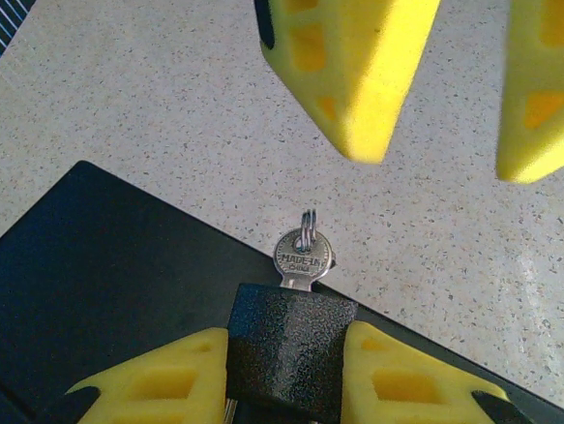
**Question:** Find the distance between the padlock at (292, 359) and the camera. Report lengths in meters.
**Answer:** 0.085 meters from the camera.

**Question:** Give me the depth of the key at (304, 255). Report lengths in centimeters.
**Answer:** About 10.6 centimeters from the camera.

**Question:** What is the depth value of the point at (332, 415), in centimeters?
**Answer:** The depth is 8.1 centimeters.

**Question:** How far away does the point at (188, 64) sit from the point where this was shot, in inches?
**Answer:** That's 17.1 inches.

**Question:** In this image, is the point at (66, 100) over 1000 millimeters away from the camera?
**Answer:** no

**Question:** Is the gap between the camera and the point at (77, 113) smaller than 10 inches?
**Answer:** no

